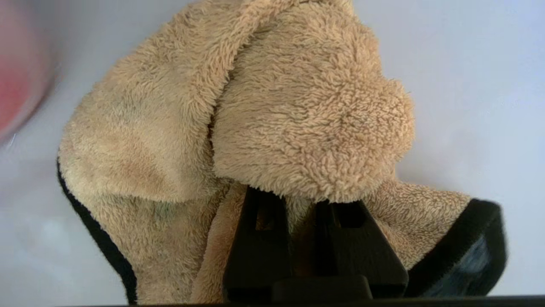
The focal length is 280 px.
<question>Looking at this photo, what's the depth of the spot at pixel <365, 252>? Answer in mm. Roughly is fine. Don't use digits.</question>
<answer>Seventy-three millimetres.</answer>
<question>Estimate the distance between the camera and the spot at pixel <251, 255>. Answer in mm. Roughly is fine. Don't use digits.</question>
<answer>Seventy-three millimetres.</answer>
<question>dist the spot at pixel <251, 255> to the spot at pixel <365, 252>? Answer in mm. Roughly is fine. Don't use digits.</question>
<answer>Thirty millimetres.</answer>
